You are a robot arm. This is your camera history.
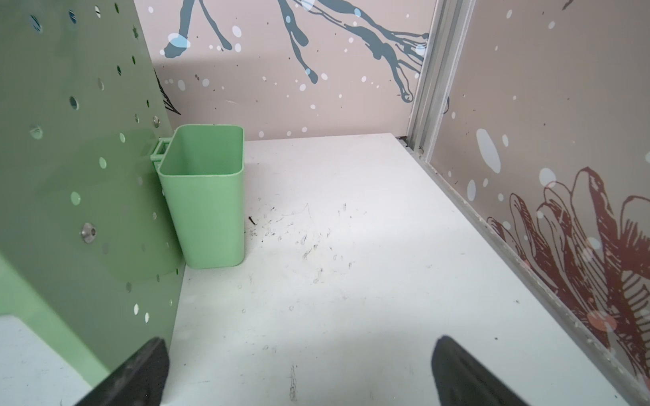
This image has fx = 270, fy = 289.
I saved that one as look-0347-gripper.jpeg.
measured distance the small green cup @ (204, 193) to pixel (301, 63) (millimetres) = 318
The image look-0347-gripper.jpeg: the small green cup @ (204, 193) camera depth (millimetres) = 191
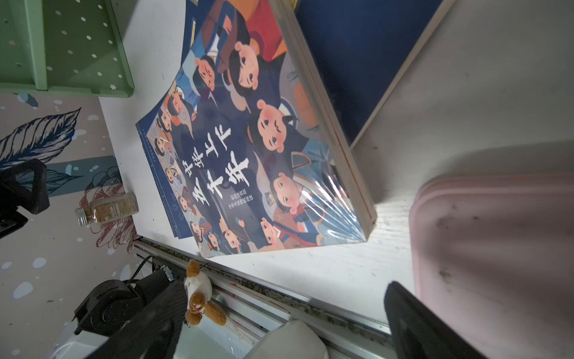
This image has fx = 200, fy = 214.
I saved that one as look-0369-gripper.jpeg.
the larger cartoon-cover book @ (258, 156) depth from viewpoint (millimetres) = 153
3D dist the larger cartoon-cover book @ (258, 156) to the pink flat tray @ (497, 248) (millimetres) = 138
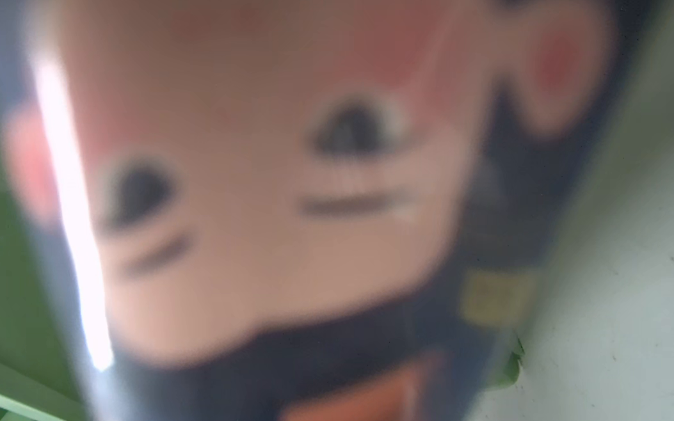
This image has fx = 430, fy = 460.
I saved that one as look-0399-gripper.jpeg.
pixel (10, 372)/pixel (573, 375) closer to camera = pixel (10, 372)
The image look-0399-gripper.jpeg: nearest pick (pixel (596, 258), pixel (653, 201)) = pixel (653, 201)
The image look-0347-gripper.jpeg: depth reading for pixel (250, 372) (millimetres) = 190
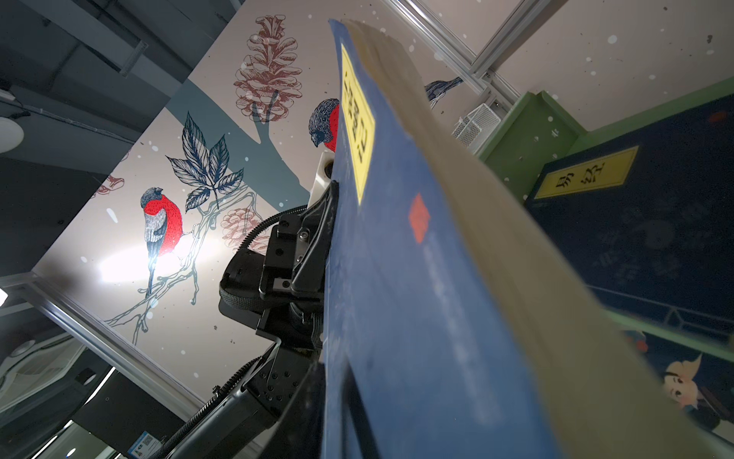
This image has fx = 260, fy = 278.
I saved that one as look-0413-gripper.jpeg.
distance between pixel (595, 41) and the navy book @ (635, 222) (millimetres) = 456
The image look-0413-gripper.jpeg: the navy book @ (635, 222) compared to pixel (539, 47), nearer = navy book @ (635, 222)
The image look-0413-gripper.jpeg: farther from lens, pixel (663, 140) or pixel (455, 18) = pixel (455, 18)
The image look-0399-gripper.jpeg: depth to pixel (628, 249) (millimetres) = 209
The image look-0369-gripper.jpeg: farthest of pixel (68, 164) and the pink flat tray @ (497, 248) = pixel (68, 164)
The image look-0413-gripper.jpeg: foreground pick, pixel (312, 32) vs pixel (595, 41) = pixel (595, 41)
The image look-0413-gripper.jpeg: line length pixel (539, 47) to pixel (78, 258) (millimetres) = 1109
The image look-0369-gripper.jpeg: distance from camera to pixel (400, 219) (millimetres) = 139
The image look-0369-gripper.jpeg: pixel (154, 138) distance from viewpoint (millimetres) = 256
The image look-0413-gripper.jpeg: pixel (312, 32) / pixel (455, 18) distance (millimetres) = 337
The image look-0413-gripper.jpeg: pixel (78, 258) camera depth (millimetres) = 614
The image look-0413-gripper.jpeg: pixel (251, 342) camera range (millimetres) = 644
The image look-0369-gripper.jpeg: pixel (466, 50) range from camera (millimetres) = 102
